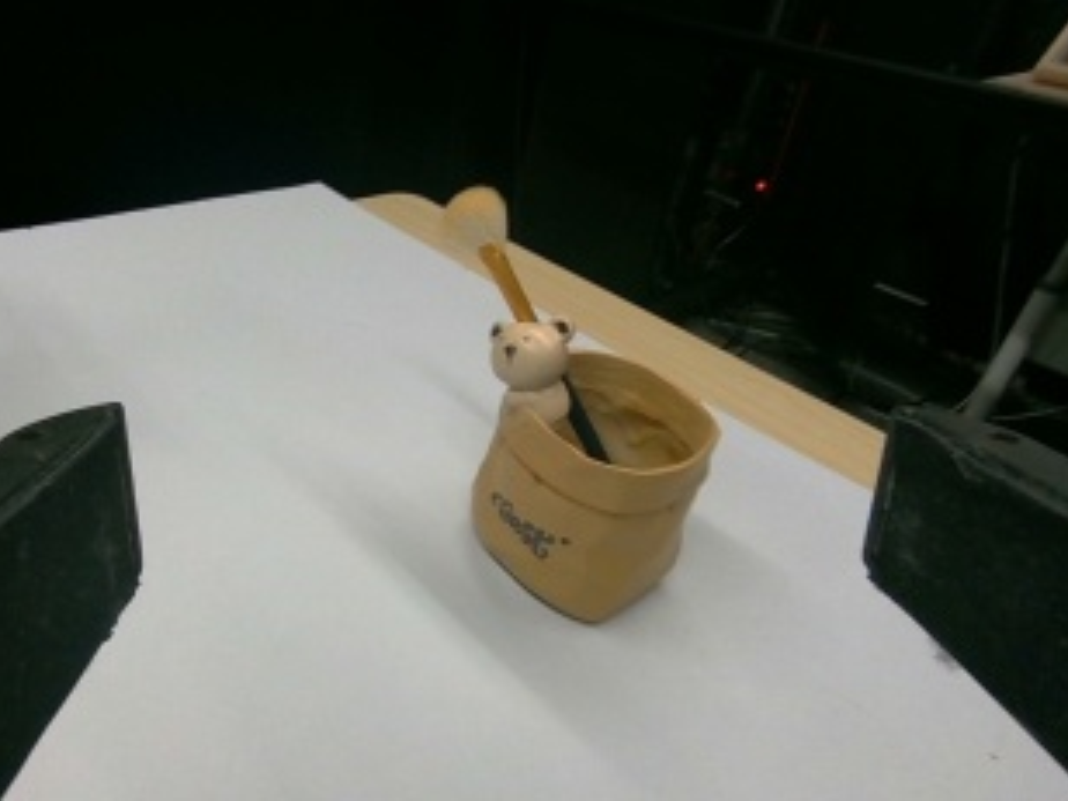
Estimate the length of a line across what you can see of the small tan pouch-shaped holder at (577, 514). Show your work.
Physical size ≈ 9.7 cm
Opposite edges: (536, 594), (648, 371)
Size in the image = √((648 - 536)² + (594 - 371)²) = 250 px
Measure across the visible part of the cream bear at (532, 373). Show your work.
Physical size ≈ 2.9 cm
Opposite edges: (532, 324), (532, 407)
Size in the image = 407 - 324 = 83 px
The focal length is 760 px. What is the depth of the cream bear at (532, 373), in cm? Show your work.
Distance from the camera = focal length × physical size / size in the image = 760 × 2.9 / 83 = 26.6 cm
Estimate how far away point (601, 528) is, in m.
0.259
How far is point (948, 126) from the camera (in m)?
1.563
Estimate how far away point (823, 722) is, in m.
0.258
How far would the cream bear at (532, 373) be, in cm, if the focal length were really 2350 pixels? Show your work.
Distance from the camera = focal length × physical size / size in the image = 2350 × 2.9 / 83 = 82.1 cm
